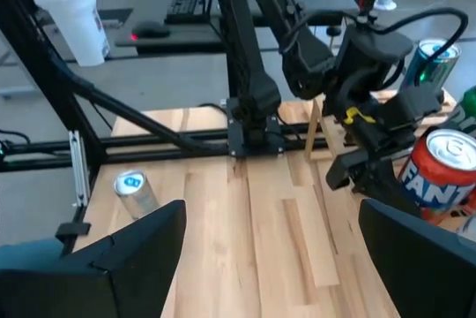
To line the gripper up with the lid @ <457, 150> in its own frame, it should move 19 cm to the right and 3 cm down.
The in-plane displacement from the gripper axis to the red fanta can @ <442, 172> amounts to 17 cm to the right and 5 cm down.
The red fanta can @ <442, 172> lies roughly 23 cm from the fingertips.
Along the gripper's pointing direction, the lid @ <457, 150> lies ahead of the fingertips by 16 cm.
